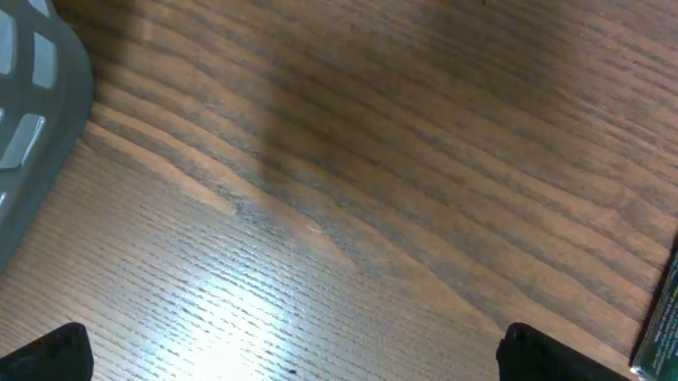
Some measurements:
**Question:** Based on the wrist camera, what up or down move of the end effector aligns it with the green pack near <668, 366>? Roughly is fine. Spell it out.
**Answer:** Down six centimetres.

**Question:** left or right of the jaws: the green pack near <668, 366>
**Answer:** Right.

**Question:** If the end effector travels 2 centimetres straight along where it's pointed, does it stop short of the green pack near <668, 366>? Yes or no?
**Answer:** Yes.

